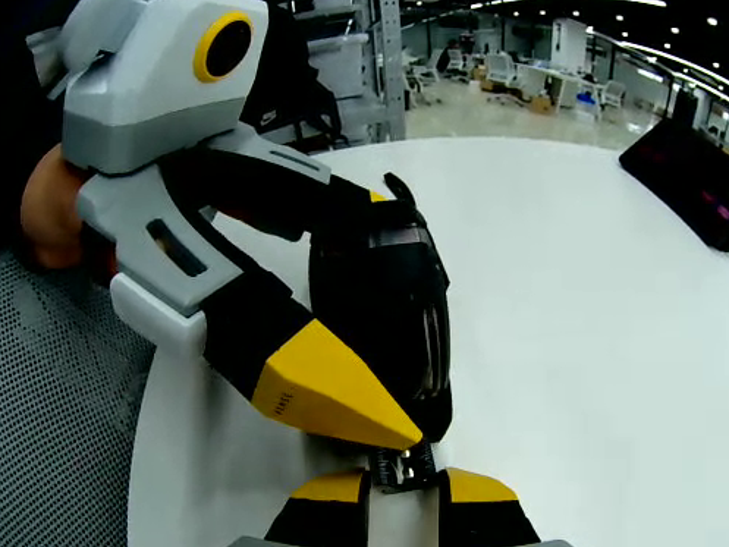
Tell me the distance from the camera to the tape measure at (385, 317). (in inches) -> About 3.7 inches
Tell me the distance from the camera to the point at (475, 88). (in inches) -> About 143.4 inches
Tell me the distance from the camera to the point at (414, 493). (in inches) -> About 4.2 inches
Tell me the distance from the camera to the point at (329, 370). (in inches) -> About 3.0 inches
Tell me the distance from the camera to the point at (522, 235). (in inches) -> About 8.6 inches
Tell me the distance from the camera to the point at (310, 423). (in inches) -> About 3.1 inches
I want to know how far the point at (414, 175) is from the camera. (in inches) -> About 13.0 inches
Judging from the image, how far is the point at (475, 88) from the tape measure at (385, 317) in inches? -> About 184.4 inches
